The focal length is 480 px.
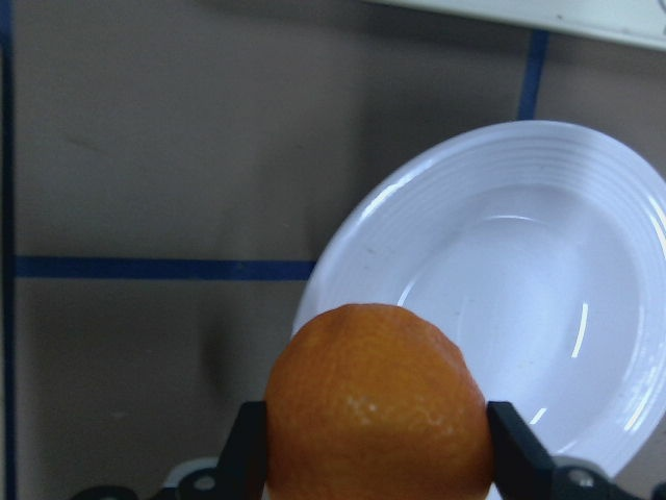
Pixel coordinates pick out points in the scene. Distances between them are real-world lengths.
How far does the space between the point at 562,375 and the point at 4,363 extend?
288mm

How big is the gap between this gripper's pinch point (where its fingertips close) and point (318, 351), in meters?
0.032

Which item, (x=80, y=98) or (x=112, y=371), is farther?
(x=112, y=371)

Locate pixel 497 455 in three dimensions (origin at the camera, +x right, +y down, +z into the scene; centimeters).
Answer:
(4.7, 5.9, 13.9)

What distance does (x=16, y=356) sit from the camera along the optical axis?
0.707 feet

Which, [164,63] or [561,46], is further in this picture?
[561,46]

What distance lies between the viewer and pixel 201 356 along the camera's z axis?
0.776 feet

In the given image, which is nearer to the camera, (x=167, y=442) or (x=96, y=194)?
(x=96, y=194)

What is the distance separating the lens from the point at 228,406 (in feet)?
0.804

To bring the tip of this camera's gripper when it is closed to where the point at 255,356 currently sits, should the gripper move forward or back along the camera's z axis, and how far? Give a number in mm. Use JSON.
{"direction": "forward", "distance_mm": 83}

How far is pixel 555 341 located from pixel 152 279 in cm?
22.3

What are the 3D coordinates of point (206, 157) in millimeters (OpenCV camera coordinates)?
(-58, -42, 217)

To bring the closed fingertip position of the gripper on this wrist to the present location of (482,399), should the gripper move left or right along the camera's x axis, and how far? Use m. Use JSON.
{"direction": "right", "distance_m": 0.034}

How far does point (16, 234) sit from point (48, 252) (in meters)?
0.014

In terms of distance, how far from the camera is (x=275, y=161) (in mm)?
225

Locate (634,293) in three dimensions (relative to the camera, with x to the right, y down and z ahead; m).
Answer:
(0.161, 0.022, 0.260)

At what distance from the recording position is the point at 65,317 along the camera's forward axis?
0.217 metres

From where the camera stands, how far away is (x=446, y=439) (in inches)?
5.38

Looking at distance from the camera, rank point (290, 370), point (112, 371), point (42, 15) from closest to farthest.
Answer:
point (290, 370) → point (42, 15) → point (112, 371)

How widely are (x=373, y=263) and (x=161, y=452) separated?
144 millimetres

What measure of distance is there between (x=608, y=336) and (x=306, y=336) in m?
0.197

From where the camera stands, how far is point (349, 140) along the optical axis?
0.231 m

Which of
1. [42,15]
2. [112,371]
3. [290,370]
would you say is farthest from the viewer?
[112,371]

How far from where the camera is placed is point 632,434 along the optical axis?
27.6 cm

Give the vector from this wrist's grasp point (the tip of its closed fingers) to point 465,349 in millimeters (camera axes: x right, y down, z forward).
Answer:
(59, -4, 105)

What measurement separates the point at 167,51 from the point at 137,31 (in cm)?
1.3

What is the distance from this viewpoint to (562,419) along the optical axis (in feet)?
0.911
